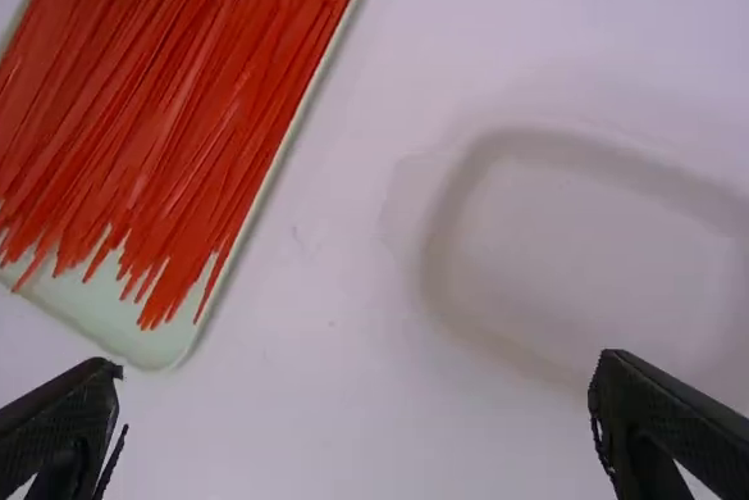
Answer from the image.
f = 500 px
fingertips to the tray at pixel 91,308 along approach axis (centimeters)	21.9
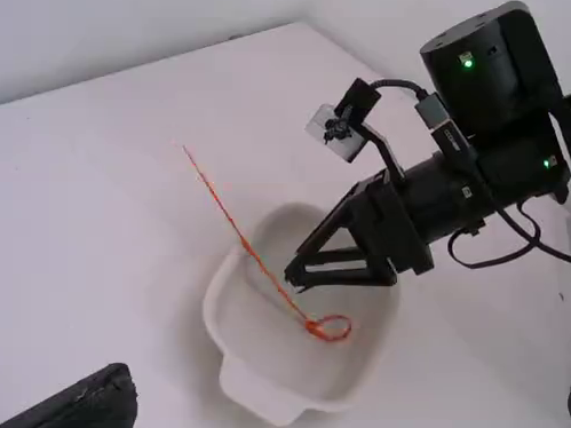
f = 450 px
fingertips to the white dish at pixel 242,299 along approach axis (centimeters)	24.0
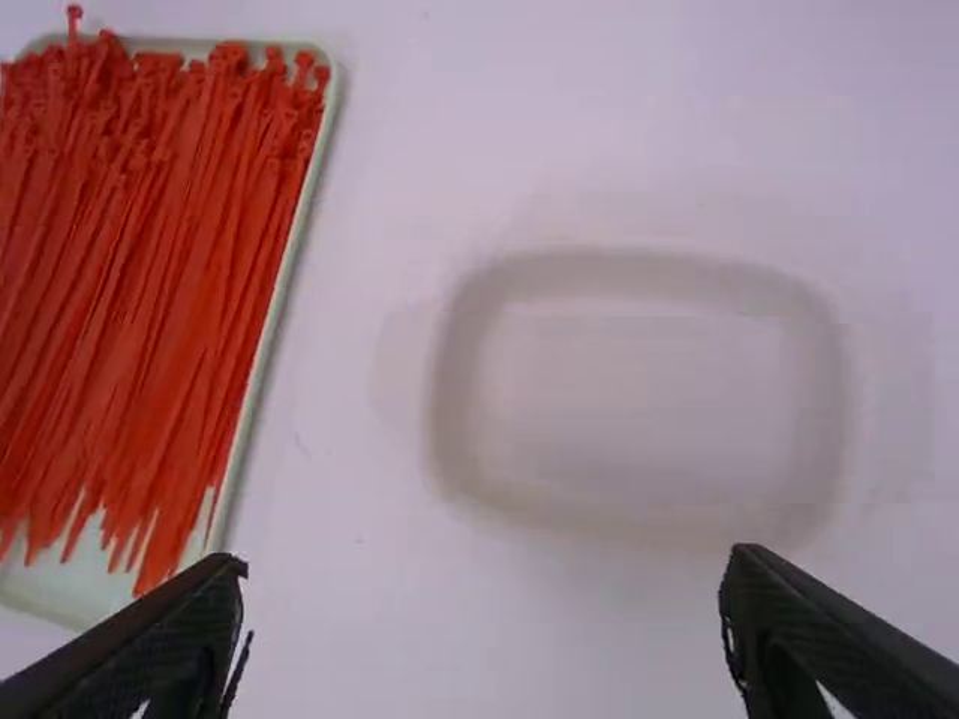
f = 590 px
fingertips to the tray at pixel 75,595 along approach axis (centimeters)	17.7
